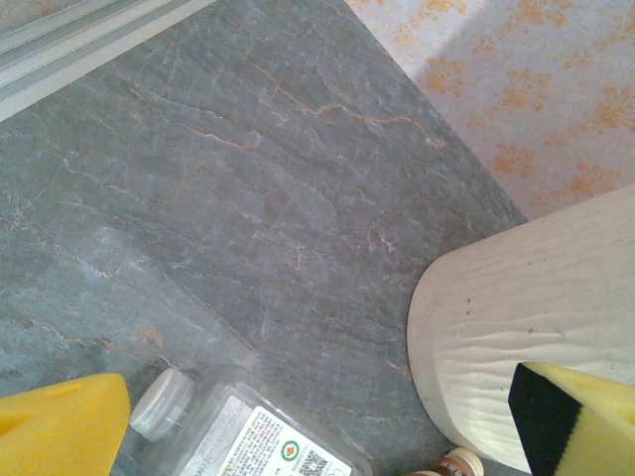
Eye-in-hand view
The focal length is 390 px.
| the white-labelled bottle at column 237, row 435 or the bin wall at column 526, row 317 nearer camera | The white-labelled bottle. |
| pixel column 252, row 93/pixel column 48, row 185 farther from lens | Pixel column 252, row 93. |
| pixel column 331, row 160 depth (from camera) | 39.9 cm. |
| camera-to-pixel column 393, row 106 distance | 46.9 cm. |
